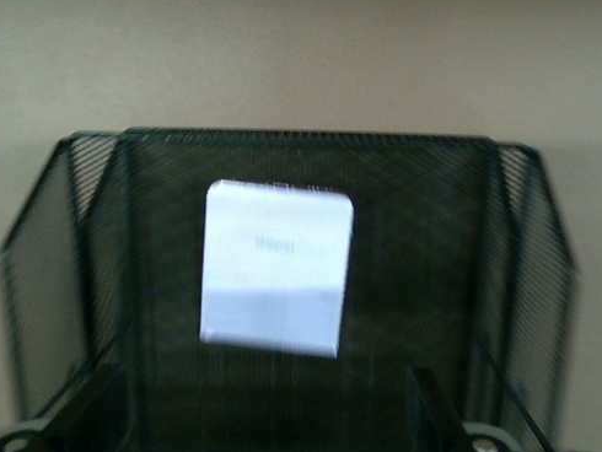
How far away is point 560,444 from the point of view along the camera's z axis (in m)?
0.353

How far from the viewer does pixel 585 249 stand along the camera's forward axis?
32.0 centimetres

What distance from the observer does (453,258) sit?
0.322 m

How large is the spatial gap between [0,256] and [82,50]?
16.1 cm

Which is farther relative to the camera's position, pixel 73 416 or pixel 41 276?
pixel 41 276

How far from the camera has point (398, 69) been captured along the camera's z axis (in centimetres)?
29.8

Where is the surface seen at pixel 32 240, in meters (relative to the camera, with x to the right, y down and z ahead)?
(-0.126, 0.007, 0.222)

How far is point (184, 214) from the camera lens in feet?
1.058

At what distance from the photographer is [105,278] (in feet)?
0.984

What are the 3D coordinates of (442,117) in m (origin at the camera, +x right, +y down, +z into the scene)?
(0.092, -0.070, 0.303)

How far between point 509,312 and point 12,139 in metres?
0.338

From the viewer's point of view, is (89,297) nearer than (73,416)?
No

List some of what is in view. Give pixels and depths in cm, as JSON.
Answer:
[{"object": "basket", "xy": [301, 136], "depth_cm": 30.7}]

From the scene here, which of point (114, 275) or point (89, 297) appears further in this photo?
point (114, 275)

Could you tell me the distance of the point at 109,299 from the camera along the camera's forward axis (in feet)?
1.012

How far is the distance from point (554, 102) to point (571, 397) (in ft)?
0.690

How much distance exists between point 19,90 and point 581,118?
1.211ft

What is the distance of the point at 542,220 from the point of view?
233 mm
